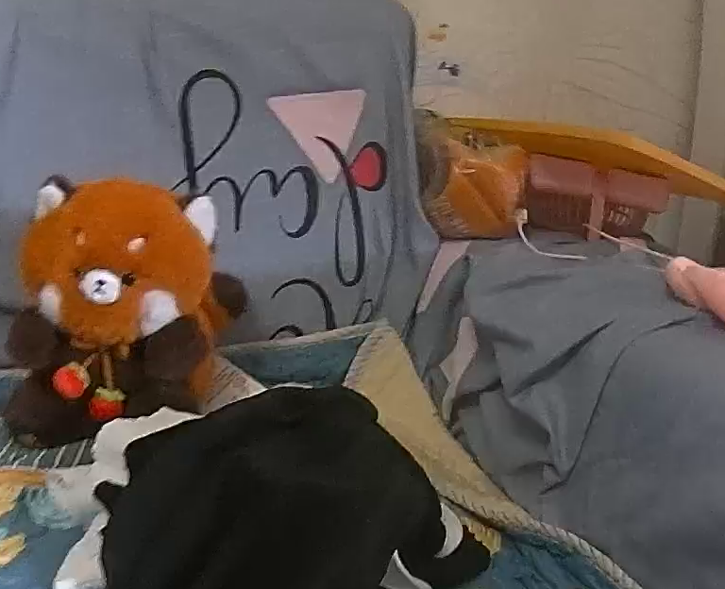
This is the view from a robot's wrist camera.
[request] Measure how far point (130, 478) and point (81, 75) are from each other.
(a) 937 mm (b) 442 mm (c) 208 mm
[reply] (b)
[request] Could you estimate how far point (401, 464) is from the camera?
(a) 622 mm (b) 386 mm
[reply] (b)
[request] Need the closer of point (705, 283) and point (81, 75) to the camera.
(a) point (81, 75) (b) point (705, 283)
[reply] (b)
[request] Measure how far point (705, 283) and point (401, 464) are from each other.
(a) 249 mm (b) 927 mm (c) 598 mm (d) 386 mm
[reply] (a)
